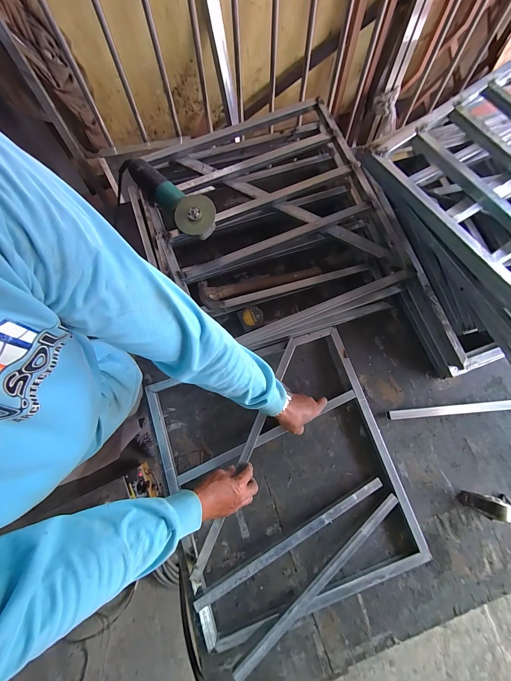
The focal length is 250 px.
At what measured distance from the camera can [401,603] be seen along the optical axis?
54.3 cm

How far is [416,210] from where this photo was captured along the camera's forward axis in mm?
491

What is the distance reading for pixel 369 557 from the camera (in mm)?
559

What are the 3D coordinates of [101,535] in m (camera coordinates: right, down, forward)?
(-0.208, 0.262, 0.340)

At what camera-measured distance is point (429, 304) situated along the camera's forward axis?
0.62m

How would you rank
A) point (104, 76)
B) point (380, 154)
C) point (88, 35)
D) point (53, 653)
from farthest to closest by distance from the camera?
point (53, 653), point (104, 76), point (88, 35), point (380, 154)

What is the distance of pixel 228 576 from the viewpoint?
52.4 cm

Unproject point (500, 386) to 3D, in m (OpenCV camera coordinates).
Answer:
(0.631, 0.118, 0.656)

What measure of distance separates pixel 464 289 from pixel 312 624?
29.94 inches

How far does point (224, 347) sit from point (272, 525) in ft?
1.51

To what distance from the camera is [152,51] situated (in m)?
0.77

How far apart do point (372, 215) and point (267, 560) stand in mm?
832

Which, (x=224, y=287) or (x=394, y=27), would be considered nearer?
(x=224, y=287)

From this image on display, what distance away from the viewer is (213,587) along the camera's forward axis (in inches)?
20.21

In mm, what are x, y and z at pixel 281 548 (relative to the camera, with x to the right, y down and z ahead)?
(53, 437, 531)

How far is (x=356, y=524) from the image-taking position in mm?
558

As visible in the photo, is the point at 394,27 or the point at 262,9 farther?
the point at 394,27

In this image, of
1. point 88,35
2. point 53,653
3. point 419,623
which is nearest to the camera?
point 419,623

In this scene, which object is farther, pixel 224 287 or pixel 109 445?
pixel 109 445

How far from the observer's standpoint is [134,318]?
0.817ft

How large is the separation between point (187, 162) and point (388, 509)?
3.201ft

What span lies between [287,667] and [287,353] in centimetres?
63.4

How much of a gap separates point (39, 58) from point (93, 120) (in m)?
0.17
